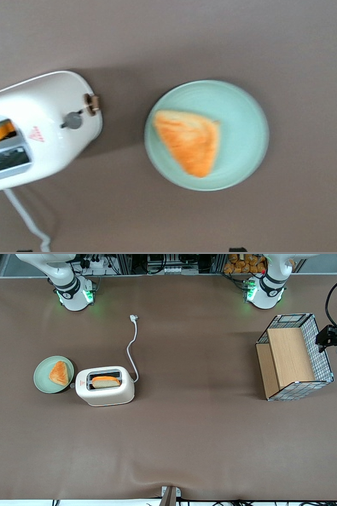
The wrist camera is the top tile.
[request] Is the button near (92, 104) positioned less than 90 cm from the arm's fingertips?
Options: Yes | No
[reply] Yes
